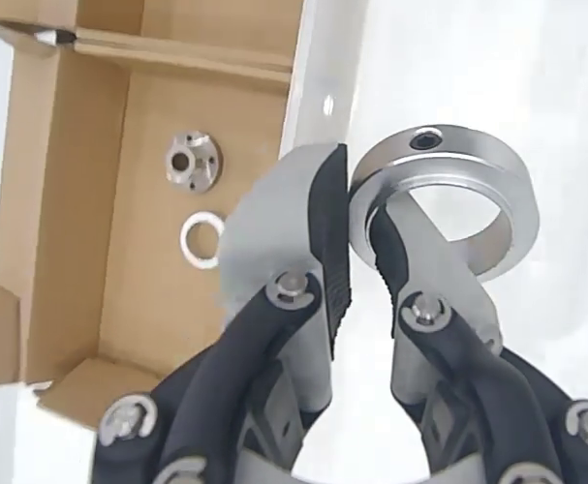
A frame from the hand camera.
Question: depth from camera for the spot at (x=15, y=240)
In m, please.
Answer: Approximately 0.637 m.

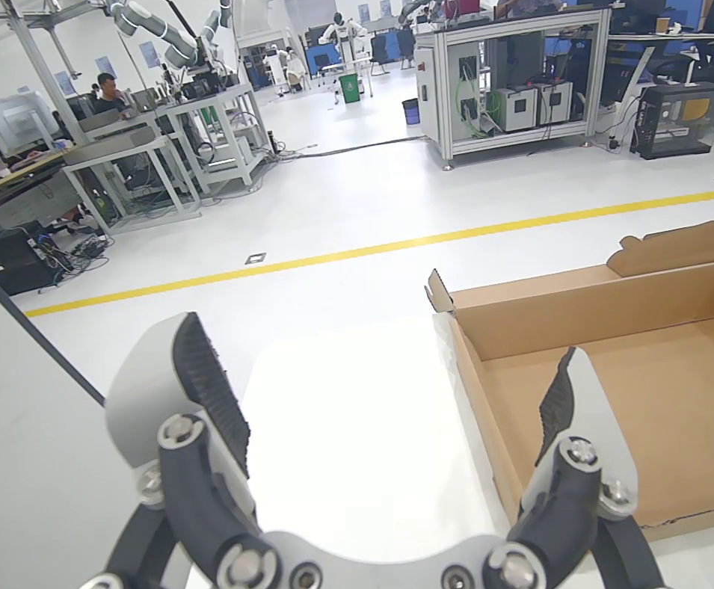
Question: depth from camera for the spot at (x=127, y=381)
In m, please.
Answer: Approximately 0.085 m.

